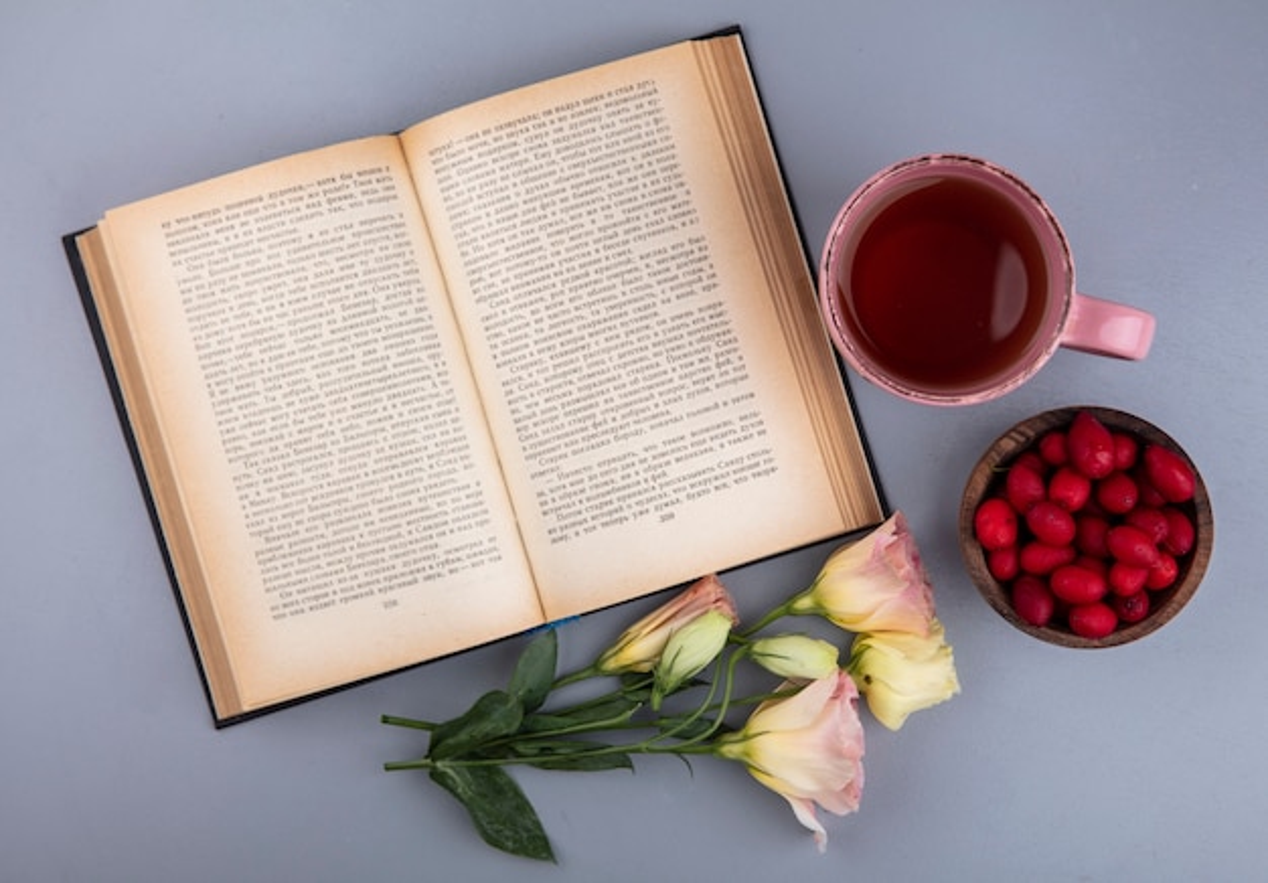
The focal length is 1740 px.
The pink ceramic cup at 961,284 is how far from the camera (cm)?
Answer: 65.9 cm
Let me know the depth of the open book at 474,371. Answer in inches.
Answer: 26.8 in
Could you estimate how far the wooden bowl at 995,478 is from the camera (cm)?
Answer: 67.8 cm
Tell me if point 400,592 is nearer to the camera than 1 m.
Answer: yes
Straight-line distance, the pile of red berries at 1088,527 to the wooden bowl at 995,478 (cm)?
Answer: 4.0 cm
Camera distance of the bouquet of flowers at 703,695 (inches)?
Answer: 27.6 in
